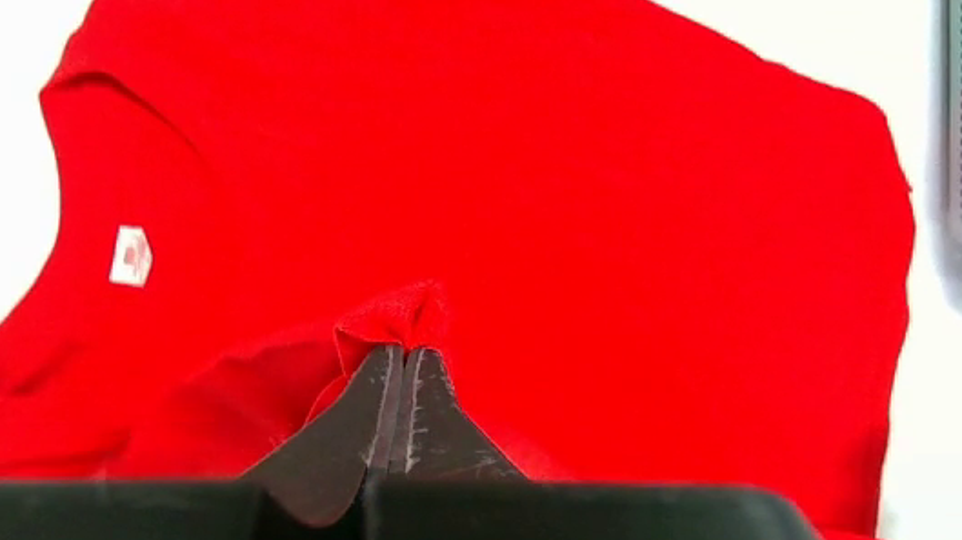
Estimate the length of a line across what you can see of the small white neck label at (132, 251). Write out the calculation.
Physical span ≈ 2.6 cm
Edge pixels: (127, 284), (137, 228)
Span in pixels = √((137 − 127)² + (284 − 228)²) = 57 px
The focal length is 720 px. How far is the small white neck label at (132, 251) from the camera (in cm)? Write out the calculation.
Depth = focal length × physical span ÷ span in pixels = 720 × 2.6 ÷ 57 = 32.8 cm
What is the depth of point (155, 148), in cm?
33.4
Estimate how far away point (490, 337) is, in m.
0.408
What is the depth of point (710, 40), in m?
0.487
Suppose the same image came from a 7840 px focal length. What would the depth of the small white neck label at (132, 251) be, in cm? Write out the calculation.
Depth = focal length × physical span ÷ span in pixels = 7840 × 2.6 ÷ 57 = 357.6 cm
